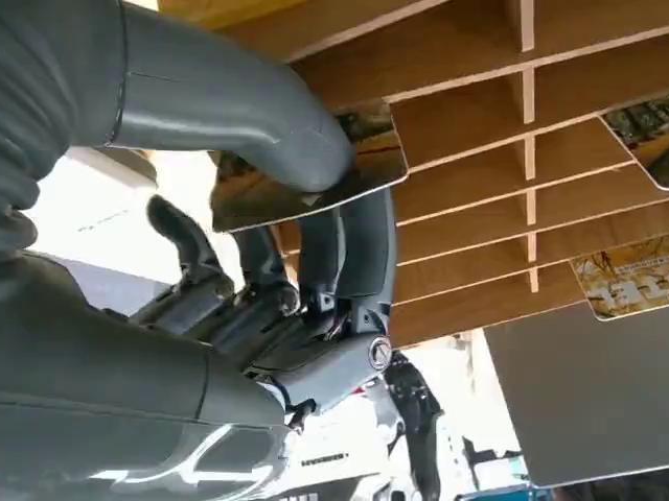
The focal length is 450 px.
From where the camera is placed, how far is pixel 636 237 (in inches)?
7.69

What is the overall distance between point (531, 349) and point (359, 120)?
268 millimetres

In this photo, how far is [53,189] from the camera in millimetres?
240

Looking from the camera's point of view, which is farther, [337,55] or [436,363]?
[436,363]

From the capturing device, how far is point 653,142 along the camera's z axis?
133mm

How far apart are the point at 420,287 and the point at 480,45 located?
11.5 cm

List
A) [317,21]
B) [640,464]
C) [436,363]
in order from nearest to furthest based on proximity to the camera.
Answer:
[317,21] → [640,464] → [436,363]

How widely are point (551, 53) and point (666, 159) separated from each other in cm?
4.5

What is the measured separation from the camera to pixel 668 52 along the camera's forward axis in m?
0.145

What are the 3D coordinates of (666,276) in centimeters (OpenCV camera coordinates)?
(13.9, 1.1, 18.3)

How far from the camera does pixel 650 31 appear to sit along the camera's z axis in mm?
126

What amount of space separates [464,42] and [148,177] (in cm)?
19.4

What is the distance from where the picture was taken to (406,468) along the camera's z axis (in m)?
1.844

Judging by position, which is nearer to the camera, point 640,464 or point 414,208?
point 414,208

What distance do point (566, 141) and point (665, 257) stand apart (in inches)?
2.84

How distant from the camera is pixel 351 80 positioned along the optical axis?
14.3 cm

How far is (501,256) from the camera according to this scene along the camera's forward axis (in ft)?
0.690

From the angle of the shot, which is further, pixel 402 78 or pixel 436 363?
pixel 436 363

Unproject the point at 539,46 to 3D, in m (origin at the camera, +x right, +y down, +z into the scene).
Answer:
(0.061, -0.060, 0.131)

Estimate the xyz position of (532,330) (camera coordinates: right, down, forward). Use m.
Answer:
(0.152, 0.062, 0.342)

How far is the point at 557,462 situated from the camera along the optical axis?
0.292 m

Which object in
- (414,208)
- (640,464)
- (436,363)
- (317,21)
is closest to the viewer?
(317,21)
